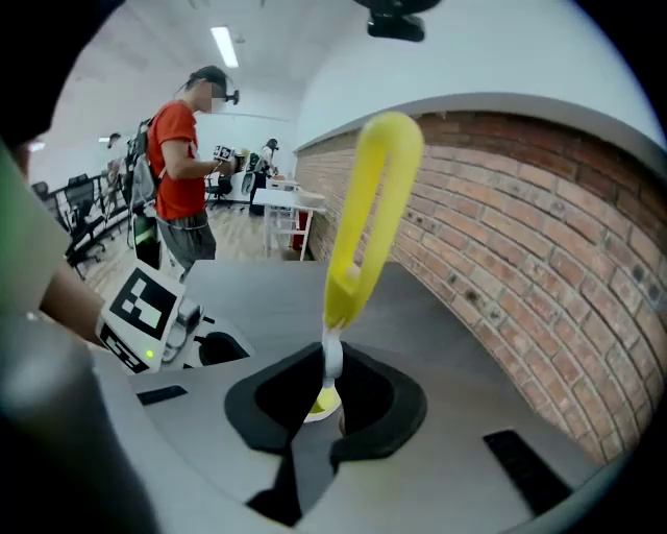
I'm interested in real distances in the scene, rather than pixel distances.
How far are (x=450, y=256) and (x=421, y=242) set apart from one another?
0.140 metres

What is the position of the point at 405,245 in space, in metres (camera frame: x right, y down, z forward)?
(0.325, -0.087, 0.675)

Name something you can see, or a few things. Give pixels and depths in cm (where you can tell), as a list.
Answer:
- white stem [332, 361]: 8.9 cm
- looped yellow grip [365, 219]
- red shirt [188, 196]
- cup [315, 409]

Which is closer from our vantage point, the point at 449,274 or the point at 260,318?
the point at 260,318

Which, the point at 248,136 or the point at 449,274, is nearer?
the point at 449,274

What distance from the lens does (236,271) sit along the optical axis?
40.0cm

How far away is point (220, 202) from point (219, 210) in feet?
1.268

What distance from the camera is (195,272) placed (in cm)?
35.0

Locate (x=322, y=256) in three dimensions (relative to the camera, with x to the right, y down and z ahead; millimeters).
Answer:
(-119, -90, 1600)

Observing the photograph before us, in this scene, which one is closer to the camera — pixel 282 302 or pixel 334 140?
pixel 282 302

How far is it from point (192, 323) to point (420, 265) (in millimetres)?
703

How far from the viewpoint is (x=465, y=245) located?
43.5 centimetres

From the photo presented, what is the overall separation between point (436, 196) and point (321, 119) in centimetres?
158.5

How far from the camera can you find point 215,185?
2.733 meters

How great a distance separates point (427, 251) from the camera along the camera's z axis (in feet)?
1.878

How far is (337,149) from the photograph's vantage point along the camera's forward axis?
4.242 ft

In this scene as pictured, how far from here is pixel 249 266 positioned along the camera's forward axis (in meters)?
0.436

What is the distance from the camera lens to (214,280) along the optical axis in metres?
0.351
